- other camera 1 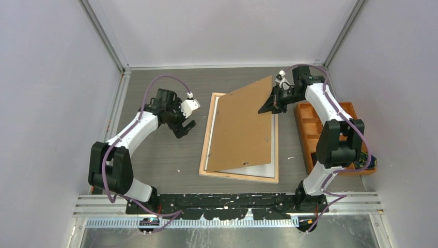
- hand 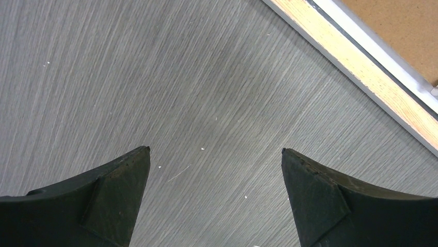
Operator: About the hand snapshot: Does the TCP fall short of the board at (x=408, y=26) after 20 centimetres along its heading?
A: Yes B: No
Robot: B
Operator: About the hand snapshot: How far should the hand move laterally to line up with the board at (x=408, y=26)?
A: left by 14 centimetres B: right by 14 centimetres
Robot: B
